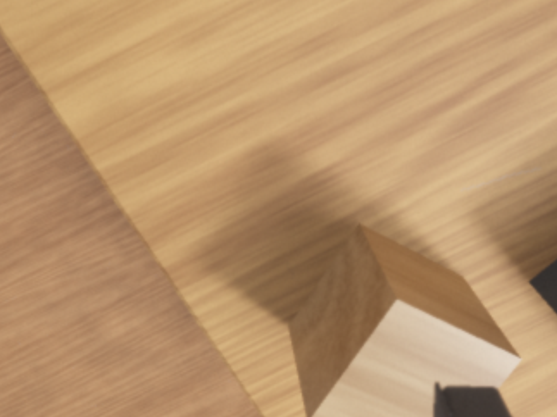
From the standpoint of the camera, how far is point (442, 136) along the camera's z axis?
0.219m

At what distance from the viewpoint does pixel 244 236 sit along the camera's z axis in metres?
0.227

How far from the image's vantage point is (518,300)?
253mm

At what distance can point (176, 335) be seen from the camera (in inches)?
38.48

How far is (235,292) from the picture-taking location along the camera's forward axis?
23.7 centimetres

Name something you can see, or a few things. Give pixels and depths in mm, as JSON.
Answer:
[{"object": "block", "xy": [392, 345], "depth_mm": 192}]

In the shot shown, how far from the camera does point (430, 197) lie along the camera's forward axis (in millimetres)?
229

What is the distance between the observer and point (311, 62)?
0.203m

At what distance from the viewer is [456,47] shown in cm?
20.6
